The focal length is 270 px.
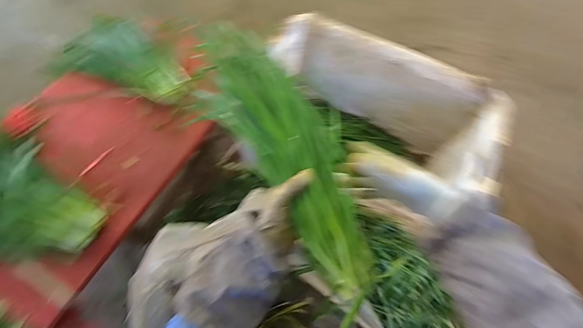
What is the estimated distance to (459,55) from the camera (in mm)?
1295

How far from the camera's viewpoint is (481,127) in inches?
30.22

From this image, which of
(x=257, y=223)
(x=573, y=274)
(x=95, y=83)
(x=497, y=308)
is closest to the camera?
(x=497, y=308)

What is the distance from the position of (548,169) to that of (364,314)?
115.0cm

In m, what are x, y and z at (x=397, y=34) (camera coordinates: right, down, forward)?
(0.511, -0.625, 1.315)

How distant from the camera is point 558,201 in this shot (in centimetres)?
108.7

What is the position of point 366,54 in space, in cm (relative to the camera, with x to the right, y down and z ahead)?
(25.1, -36.5, 91.4)

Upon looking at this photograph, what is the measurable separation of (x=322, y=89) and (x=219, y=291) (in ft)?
3.25

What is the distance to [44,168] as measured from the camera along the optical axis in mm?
605

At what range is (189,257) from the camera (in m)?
0.46

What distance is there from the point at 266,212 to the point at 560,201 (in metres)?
1.31

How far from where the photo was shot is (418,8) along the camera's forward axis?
4.134 feet

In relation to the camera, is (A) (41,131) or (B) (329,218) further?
(A) (41,131)

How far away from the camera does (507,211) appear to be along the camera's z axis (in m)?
1.16

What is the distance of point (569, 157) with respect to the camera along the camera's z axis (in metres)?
1.14

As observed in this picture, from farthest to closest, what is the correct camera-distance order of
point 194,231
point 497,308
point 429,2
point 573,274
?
1. point 429,2
2. point 573,274
3. point 194,231
4. point 497,308

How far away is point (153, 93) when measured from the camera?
676 mm

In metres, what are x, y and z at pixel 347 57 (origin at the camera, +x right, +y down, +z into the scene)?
(0.198, -0.378, 0.975)

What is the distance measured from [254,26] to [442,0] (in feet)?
2.85

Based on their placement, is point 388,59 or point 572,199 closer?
point 388,59

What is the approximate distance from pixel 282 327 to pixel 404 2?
1399 mm

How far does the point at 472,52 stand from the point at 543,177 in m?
0.62

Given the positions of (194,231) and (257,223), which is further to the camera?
(194,231)
